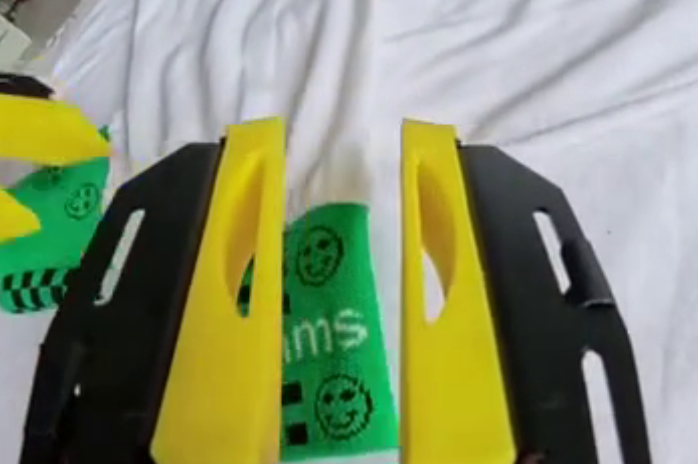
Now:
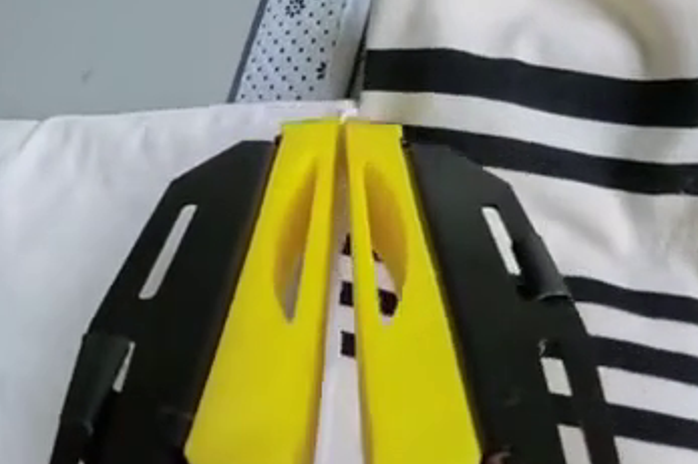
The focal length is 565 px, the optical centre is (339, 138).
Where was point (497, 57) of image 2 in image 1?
out of view
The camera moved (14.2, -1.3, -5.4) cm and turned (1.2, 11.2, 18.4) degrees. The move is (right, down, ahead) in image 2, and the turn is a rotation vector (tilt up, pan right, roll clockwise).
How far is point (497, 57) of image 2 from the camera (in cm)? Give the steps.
Same point in image 1: out of view, so can't triangulate
Depth by eye ~ 17.6 cm
